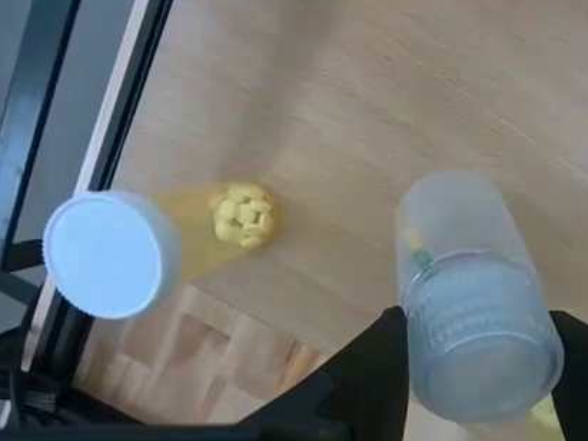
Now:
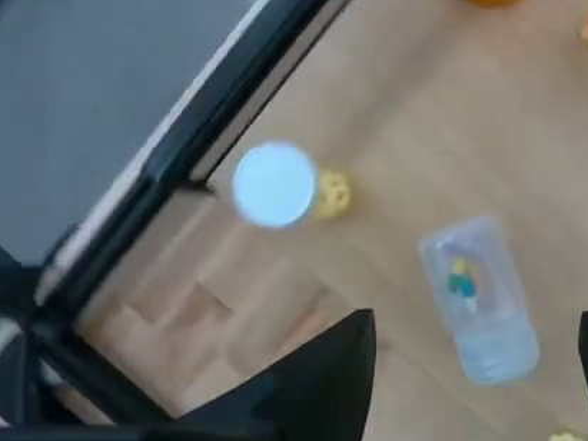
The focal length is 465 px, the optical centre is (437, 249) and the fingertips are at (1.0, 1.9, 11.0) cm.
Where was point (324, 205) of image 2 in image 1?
[240, 231]
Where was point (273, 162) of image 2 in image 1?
[92, 220]
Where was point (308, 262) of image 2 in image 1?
[250, 305]
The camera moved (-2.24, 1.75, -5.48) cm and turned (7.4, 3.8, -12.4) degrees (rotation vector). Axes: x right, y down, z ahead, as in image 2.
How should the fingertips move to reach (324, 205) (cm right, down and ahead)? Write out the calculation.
Match in image 1: (240, 231)
Lens distortion: small
Corrected for the turn = (240, 231) rotated by (-7.4, -3.8, 12.4) degrees = (206, 245)
Shift in x = 206 − 324 = -118 px
Pixels from centre = 206 − 437 = -231 px
Depth = (focal length × move right − pixels from centre × move ahead) / shift = (465 × (-2.24) − (-231) × (-5.48)) / (-118) = (-1041.6 − 1265.88) / (-118) = -2307.48 / (-118) = 19.6 cm
Right of the camera = (x − centre x) × depth / focal length = (324 − 437) × 19.6 / 465 = -4.8 cm
Down from the camera = (y − centre y) × depth / focal length = (205 − 249) × 19.6 / 465 = -1.9 cm
Offset = (right, down, depth) − fingertips = (-4.8, -1.9, 19.6) − (1.0, 1.9, 11.0) = (-5.8, -3.8, 8.6) cm
Between the fingers? no
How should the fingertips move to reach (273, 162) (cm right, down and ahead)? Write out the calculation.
Match in image 1: (92, 220)
Lens distortion: small
Corrected for the turn = (92, 220) rotated by (-7.4, -3.8, 12.4) degrees = (54, 200)
Shift in x = 54 − 273 = -219 px
Pixels from centre = 54 − 437 = -383 px
Depth = (focal length × move right − pixels from centre × move ahead) / shift = (465 × (-2.24) − (-383) × (-5.48)) / (-219) = (-1041.6 − 2098.84) / (-219) = -3140.44 / (-219) = 14.3 cm
Right of the camera = (x − centre x) × depth / focal length = (273 − 437) × 14.3 / 465 = -5.0 cm
Down from the camera = (y − centre y) × depth / focal length = (162 − 249) × 14.3 / 465 = -2.7 cm
Offset = (right, down, depth) − fingertips = (-5.0, -2.7, 14.3) − (1.0, 1.9, 11.0) = (-6.0, -4.6, 3.3) cm
Between the fingers? no
